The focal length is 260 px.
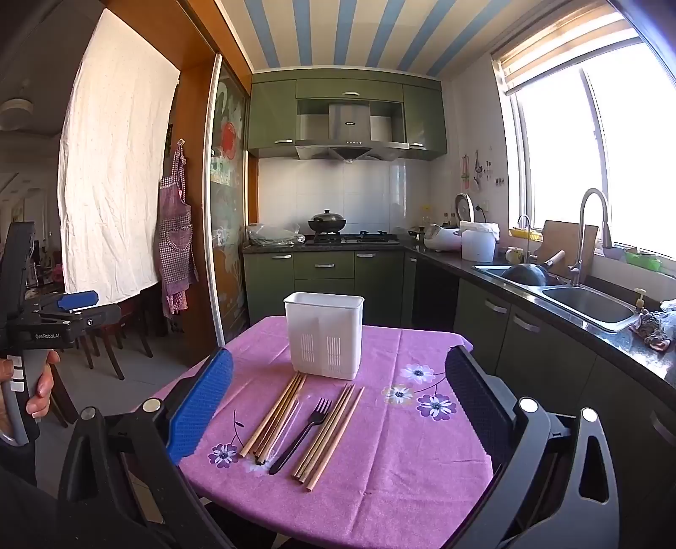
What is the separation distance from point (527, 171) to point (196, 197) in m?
2.105

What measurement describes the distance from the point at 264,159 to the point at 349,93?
103.1 cm

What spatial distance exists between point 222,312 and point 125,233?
824 mm

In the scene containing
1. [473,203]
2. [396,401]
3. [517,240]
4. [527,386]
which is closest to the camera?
[396,401]

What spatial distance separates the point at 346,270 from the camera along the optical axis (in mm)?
2027

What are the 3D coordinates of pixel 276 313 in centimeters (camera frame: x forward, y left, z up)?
(210.5, 49.3, -29.1)

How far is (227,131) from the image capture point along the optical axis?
1529 mm

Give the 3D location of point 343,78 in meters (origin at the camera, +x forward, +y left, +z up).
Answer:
(1.775, -0.069, 1.738)

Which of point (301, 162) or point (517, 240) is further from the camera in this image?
point (301, 162)

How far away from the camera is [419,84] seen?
1.797 m

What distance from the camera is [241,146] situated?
1.852 m

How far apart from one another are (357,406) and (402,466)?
147mm

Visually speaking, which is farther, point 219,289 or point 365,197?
point 365,197

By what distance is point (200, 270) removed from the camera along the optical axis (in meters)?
1.413

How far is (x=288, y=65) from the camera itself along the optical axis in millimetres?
1674

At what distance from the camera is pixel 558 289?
0.742 metres

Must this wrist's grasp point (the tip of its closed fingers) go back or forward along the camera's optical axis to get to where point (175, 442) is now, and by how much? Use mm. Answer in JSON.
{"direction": "back", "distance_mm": 69}

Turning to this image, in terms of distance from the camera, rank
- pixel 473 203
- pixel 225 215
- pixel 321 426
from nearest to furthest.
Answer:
1. pixel 321 426
2. pixel 225 215
3. pixel 473 203

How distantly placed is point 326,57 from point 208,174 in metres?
1.425

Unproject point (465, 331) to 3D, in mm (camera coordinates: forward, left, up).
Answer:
(1088, -601, -246)

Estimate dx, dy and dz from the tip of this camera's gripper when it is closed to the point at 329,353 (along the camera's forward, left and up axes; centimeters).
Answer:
(35.2, 1.3, -10.6)

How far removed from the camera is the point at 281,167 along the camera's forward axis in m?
2.318

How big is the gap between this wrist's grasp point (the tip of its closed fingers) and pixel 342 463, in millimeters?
269

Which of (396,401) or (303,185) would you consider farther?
(303,185)

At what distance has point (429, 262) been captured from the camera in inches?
59.37

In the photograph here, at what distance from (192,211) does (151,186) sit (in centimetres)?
31.0

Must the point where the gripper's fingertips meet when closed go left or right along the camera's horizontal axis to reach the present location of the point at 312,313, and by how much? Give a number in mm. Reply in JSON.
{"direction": "left", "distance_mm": 44}
